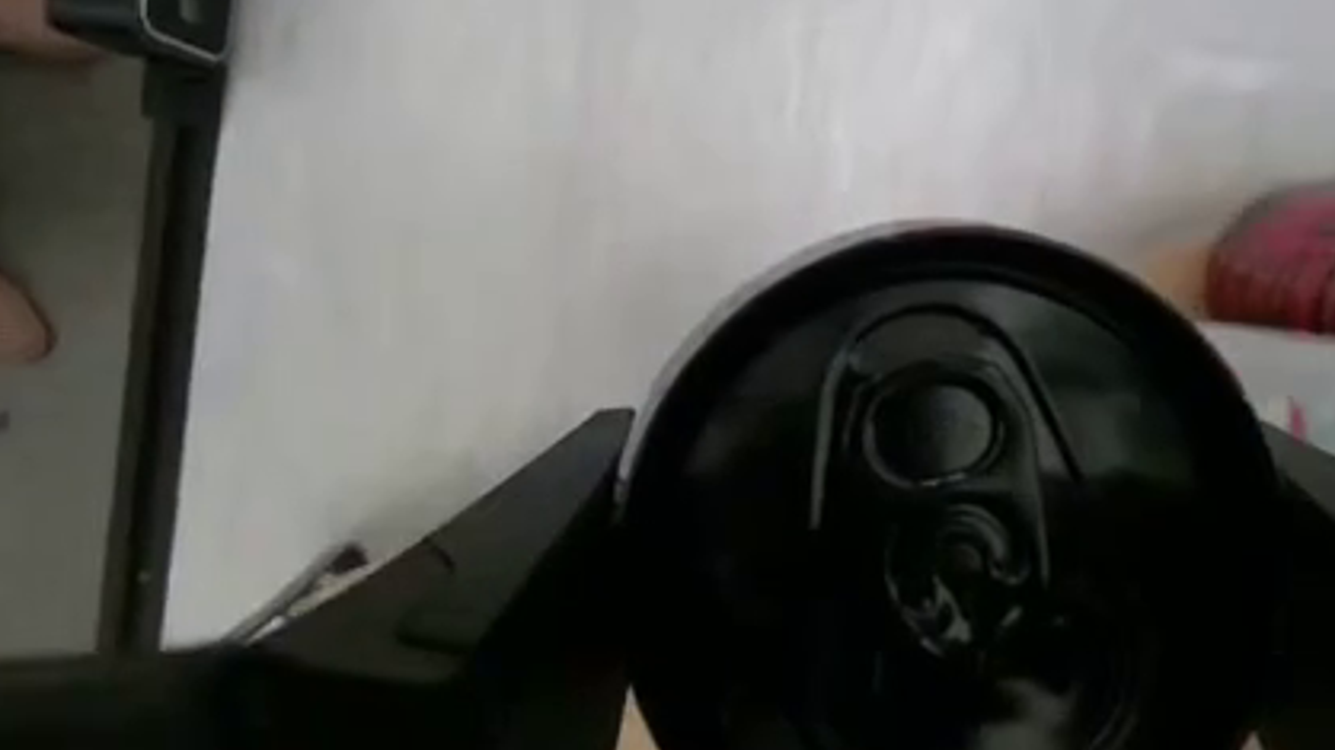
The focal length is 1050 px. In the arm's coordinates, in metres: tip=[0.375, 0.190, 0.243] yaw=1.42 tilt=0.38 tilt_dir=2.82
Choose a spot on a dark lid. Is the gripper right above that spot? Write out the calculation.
Dark lid: at (950, 518)
Spot straight below the gripper: (926, 485)
Gap right in the picture ≈ -0.001 m
Gap up in the picture ≈ 0.001 m
Picture right, in the arm's axes = (cos(yaw), sin(yaw)) = (cos(1.42), sin(1.42)) = (0.150, 0.989)
Picture up, in the arm's axes = (-sin(yaw), cos(yaw)) = (-0.989, 0.150)
Move = gap right × picture right + gap up × picture up = -0.001 × (0.150, 0.989) + 0.001 × (-0.989, 0.150) = (-0.001, -0.001) m
New position = tip + move = (0.375, 0.190) + (-0.001, -0.001) = (0.374, 0.189) m
Distance to move = √((-0.001)² + (-0.001)²) = 0.001 m
Lined up (within 0.02 m)? 0.001 < 0.02, so yes
